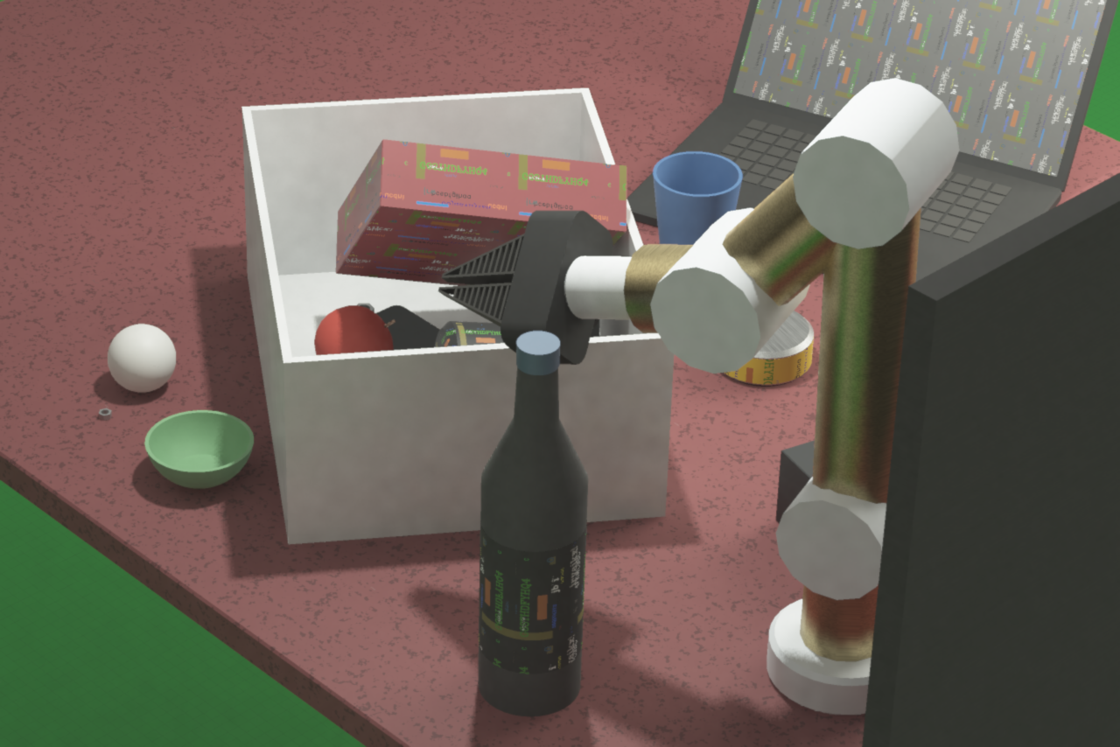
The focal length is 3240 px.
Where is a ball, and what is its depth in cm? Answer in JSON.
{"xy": [142, 358], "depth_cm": 266.5}
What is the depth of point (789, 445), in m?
2.662
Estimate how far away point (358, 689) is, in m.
2.384
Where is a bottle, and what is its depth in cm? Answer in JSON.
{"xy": [533, 548], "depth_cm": 227.9}
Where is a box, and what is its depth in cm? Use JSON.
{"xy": [460, 206], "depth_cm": 256.3}
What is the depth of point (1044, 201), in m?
2.980
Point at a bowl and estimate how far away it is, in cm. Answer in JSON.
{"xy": [199, 448], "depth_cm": 262.4}
